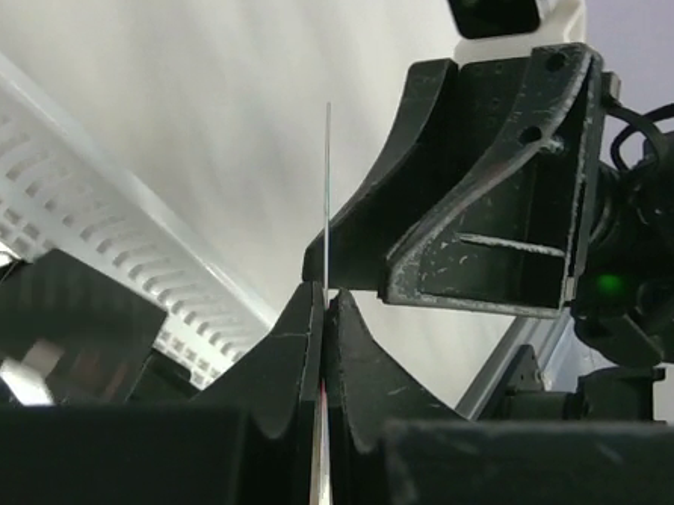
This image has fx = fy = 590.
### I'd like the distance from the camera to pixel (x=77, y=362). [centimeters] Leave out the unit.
22.6

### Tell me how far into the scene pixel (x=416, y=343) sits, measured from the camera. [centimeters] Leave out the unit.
47.5

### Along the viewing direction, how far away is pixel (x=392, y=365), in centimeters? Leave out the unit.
9.6

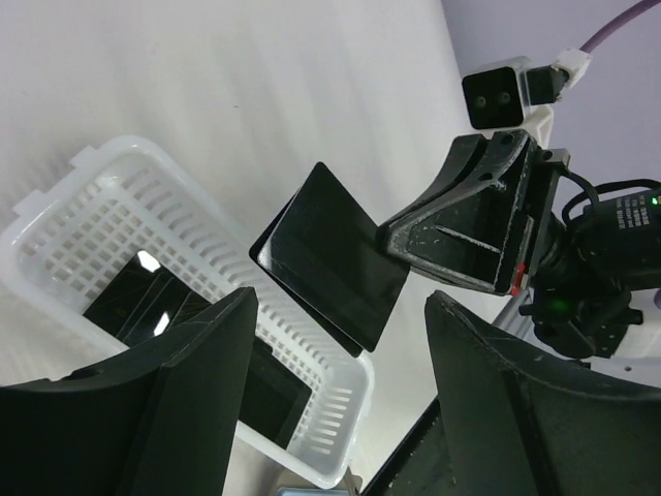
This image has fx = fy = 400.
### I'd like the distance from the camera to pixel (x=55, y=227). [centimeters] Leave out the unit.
22.4

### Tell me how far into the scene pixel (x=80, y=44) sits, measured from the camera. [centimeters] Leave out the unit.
24.8

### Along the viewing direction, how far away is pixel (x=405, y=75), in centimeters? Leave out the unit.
55.8

